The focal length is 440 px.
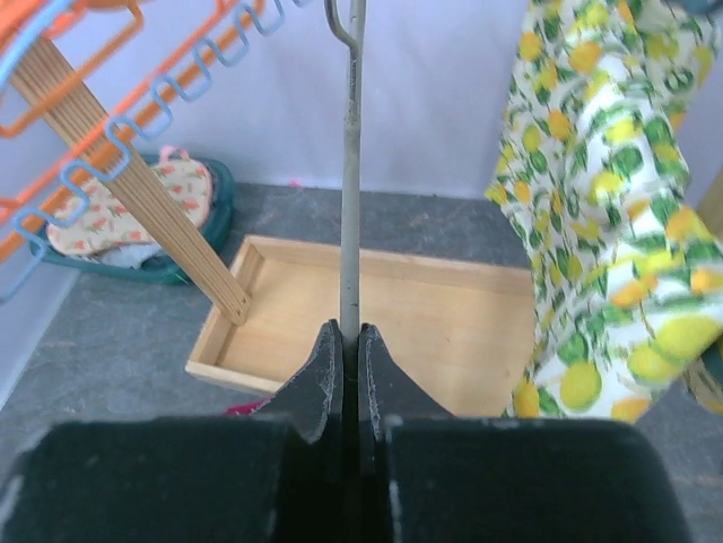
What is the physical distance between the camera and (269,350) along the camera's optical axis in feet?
2.19

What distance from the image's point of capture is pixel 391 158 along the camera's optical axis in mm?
736

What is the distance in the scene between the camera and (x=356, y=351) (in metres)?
0.12

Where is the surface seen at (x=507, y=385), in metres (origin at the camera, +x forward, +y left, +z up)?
(0.575, -0.194, -0.147)

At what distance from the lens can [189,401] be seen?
2.160ft

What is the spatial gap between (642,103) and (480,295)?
409 millimetres

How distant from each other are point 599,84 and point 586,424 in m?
0.32

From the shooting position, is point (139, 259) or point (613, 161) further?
point (139, 259)

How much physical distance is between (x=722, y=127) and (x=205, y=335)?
0.74 meters

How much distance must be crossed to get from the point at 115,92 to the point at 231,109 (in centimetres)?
21.7

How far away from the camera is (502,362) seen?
1.942 feet

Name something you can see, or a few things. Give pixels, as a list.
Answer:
- thin grey metal hanger (351,170)
- hanging lemon-print garment (610,226)

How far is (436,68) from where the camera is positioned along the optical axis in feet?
1.89

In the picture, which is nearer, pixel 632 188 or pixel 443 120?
pixel 632 188

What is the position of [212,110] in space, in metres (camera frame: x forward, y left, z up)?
(0.744, 0.248, 0.274)

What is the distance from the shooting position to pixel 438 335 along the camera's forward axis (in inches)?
24.77

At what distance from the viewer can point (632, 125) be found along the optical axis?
0.842ft

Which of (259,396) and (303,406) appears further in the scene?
(259,396)
